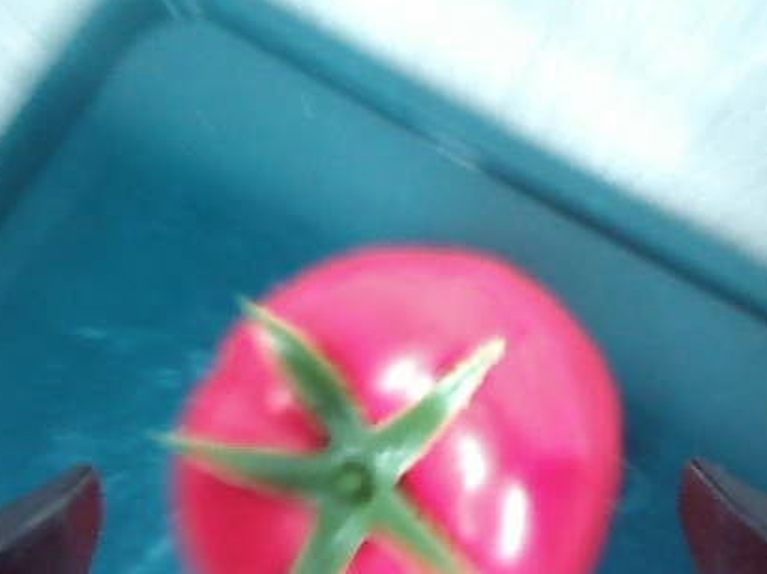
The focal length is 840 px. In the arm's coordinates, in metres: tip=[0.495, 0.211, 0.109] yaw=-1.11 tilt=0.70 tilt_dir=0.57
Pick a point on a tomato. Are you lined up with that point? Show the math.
Tomato: pixel (395, 475)
Spot straight below the gripper: (397, 489)
Error right in the picture ~ 0.000 m
Error up in the picture ~ 0.001 m
Picture right, in the arm's axes = (cos(yaw), sin(yaw)) = (cos(-1.11), sin(-1.11)) = (0.445, -0.896)
Picture up, in the arm's axes = (-sin(yaw), cos(yaw)) = (0.896, 0.445)
Move = error right * picture right + error up * picture up = 0.000 * (0.445, -0.896) + 0.001 * (0.896, 0.445) = (0.001, 0.000) m
Target = tip + move = (0.495, 0.211) + (0.001, 0.000) = (0.496, 0.211) m
Length of the move = sqrt(0.001**2 + 0.000**2) = 0.001 m
Lined up (within 0.02 m)? 0.001 < 0.02, so yes
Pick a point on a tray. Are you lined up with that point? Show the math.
Tray: pixel (60, 272)
Spot straight below the gripper: (397, 489)
Error right in the picture ~ -0.084 m
Error up in the picture ~ 0.055 m
Picture right, in the arm's axes = (cos(yaw), sin(yaw)) = (cos(-1.11), sin(-1.11)) = (0.445, -0.896)
Picture up, in the arm's axes = (-sin(yaw), cos(yaw)) = (0.896, 0.445)
Move = error right * picture right + error up * picture up = -0.084 * (0.445, -0.896) + 0.055 * (0.896, 0.445) = (0.012, 0.100) m
Target = tip + move = (0.495, 0.211) + (0.012, 0.100) = (0.507, 0.311) m
Length of the move = sqrt(0.012**2 + 0.100**2) = 0.101 m
Lined up (within 0.02 m)? 0.101 >= 0.02, so no
